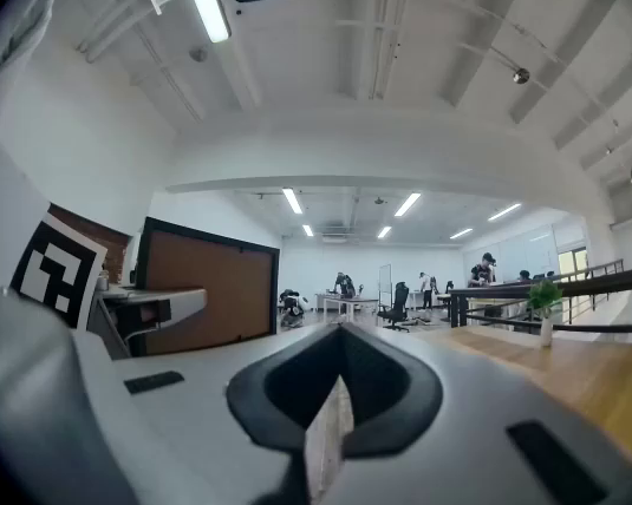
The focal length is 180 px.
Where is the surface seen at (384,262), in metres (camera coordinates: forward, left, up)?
(5.627, -2.260, -0.357)

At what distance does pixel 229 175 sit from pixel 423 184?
2.157 metres

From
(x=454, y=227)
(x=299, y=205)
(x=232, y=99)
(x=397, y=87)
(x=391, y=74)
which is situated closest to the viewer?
(x=391, y=74)

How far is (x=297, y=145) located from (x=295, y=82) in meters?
0.960

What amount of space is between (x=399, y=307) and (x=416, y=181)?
8.946 feet

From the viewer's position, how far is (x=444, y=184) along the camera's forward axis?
1.554m

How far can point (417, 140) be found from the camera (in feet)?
5.334

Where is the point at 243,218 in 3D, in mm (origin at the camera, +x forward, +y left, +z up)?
(4411, 1848, 832)

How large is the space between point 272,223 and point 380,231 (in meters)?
3.488

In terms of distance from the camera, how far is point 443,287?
5091mm

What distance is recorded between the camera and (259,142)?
1870 mm

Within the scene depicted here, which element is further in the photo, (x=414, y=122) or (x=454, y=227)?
(x=454, y=227)

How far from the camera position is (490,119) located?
1.549 metres

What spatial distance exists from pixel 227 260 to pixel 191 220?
3.346m

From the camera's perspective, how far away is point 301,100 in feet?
6.285

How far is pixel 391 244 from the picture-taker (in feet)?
18.564

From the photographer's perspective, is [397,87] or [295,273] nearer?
[397,87]

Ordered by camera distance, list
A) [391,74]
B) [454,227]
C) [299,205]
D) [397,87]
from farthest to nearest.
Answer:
[454,227], [299,205], [397,87], [391,74]

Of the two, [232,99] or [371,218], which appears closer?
[232,99]

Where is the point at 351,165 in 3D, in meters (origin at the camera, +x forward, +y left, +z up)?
(1.665, -0.348, 0.888)

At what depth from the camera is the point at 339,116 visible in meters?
1.800

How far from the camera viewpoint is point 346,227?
19.255 feet

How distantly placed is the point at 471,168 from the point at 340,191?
304.9 centimetres
